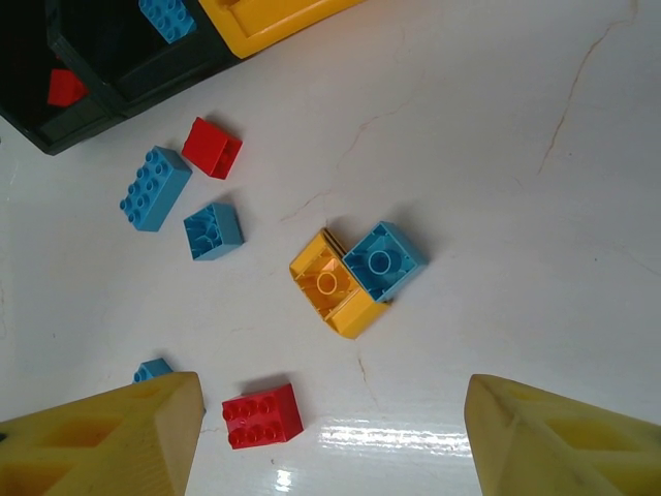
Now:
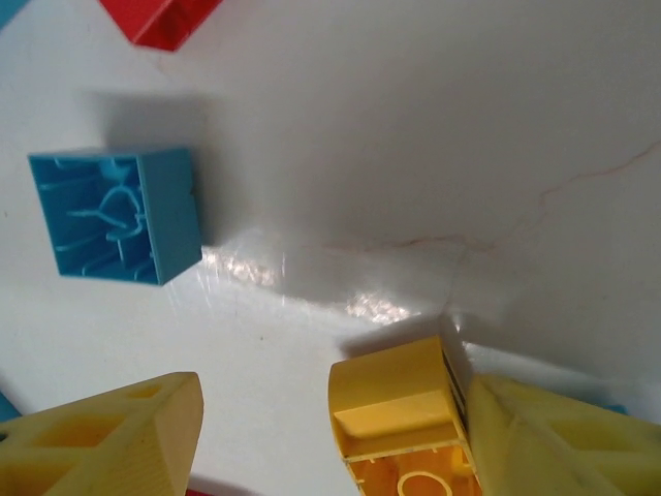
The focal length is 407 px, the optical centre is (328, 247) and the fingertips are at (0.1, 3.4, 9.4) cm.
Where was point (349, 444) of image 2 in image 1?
[295, 274]
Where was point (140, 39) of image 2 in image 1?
[212, 174]
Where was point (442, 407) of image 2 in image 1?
[323, 244]
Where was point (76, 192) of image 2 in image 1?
[198, 230]
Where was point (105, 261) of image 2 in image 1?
[207, 251]
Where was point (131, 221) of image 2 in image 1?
[215, 236]
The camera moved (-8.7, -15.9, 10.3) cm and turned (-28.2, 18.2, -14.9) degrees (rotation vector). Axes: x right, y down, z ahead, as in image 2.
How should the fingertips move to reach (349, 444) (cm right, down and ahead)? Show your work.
Match in image 1: (295, 274)
Lens distortion: small
Without the rotation = (295, 274) rotated by (28.2, -18.2, 14.9) degrees = (167, 24)
Shift in y = 24 - 444 = -420 px
Pixels from centre = 24 - 247 = -223 px
Depth = (focal length * move down - pixels from centre * move ahead) / shift = (407 * (-15.9) - (-223) * 10.3) / (-420) = (-6471.3 - (-2296.9)) / (-420) = -4174.4 / (-420) = 9.9 cm
Right of the camera = (x - centre x) * depth / focal length = (349 - 328) * 9.9 / 407 = 0.5 cm
Down from the camera = (y - centre y) * depth / focal length = (444 - 247) * 9.9 / 407 = 4.8 cm
Offset = (right, down, depth) - fingertips = (0.5, 4.8, 9.9) - (0.1, 3.4, 9.4) = (0.4, 1.4, 0.5) cm
Between the fingers? maybe
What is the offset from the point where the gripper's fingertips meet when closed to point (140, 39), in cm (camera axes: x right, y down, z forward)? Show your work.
Match in image 1: (212, 174)
Lens distortion: small
Without the rotation = (212, 174) rotated by (28.2, -18.2, 14.9) degrees = (56, -186)
Shift in y = -186 - 39 = -225 px
Pixels from centre = -186 - 247 = -433 px
Depth = (focal length * move down - pixels from centre * move ahead) / shift = (407 * (-15.9) - (-433) * 10.3) / (-225) = (-6471.3 - (-4459.9)) / (-225) = -2011.4 / (-225) = 8.9 cm
Right of the camera = (x - centre x) * depth / focal length = (140 - 328) * 8.9 / 407 = -4.1 cm
Down from the camera = (y - centre y) * depth / focal length = (39 - 247) * 8.9 / 407 = -4.5 cm
Offset = (right, down, depth) - fingertips = (-4.1, -4.5, 8.9) - (0.1, 3.4, 9.4) = (-4.2, -7.9, -0.5) cm
Between the fingers? no
